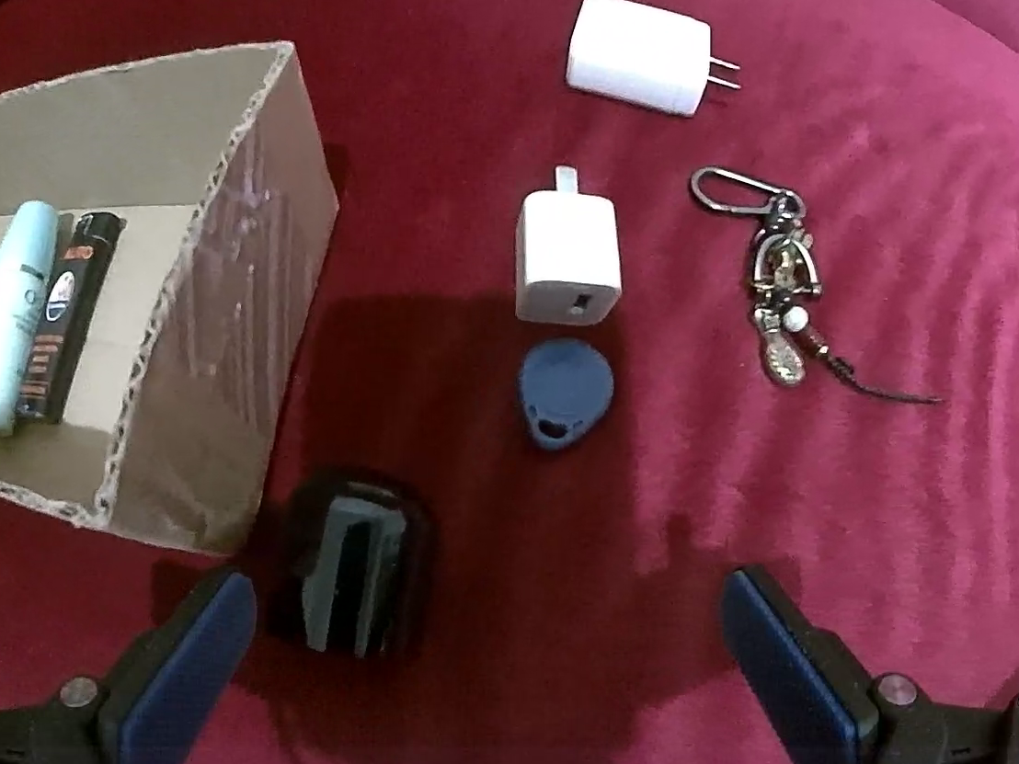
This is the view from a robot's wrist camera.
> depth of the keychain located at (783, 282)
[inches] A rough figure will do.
About 7 inches
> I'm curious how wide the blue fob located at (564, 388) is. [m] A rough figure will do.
About 0.03 meters
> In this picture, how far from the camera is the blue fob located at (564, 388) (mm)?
About 157 millimeters
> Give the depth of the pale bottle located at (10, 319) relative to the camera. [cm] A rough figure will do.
About 14 centimeters
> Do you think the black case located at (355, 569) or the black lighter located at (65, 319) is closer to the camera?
The black case
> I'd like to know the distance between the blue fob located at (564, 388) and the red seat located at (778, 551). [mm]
About 81 millimeters
